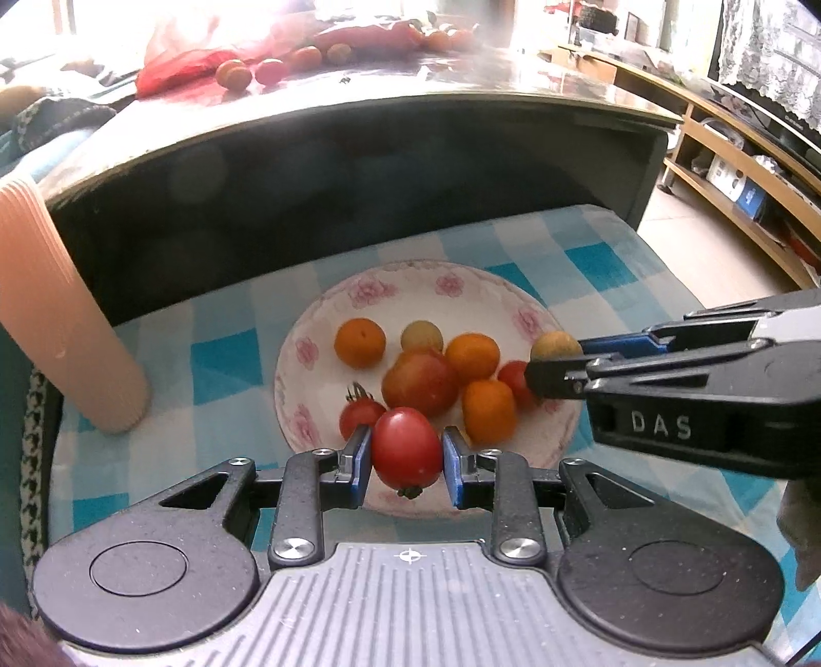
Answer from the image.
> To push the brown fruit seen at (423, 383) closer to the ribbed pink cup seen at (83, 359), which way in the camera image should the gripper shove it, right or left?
Left.
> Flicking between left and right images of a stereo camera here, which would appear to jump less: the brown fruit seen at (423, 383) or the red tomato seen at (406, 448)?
The brown fruit.
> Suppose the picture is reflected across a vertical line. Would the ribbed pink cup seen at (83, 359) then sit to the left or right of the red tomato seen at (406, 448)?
Right.
